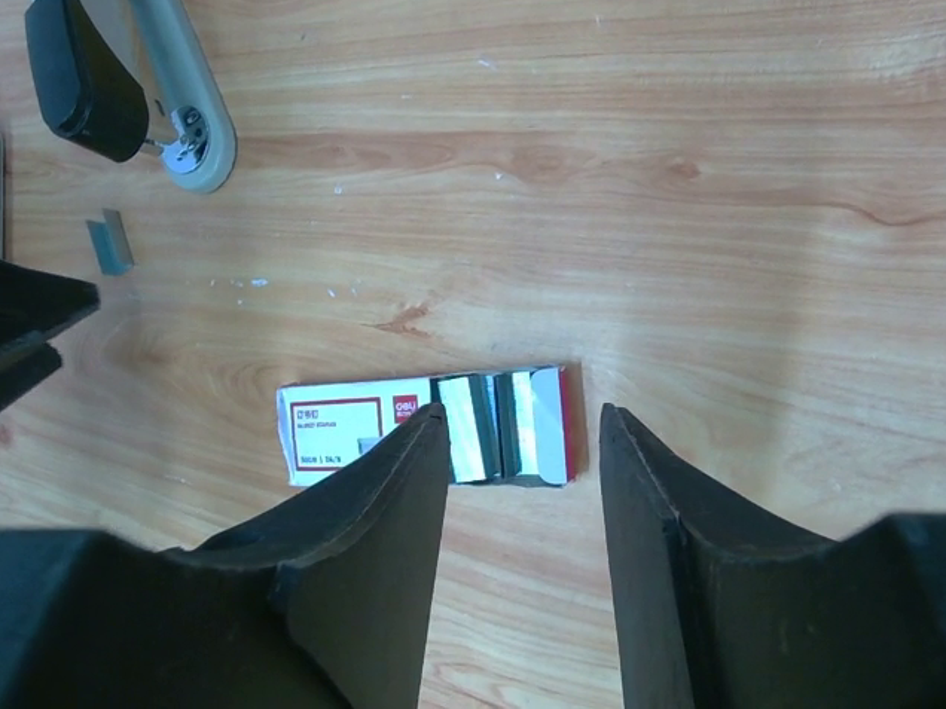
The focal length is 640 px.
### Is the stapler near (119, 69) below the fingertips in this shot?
nope

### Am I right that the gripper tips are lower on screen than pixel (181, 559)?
nope

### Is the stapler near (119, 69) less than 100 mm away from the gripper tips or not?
nope

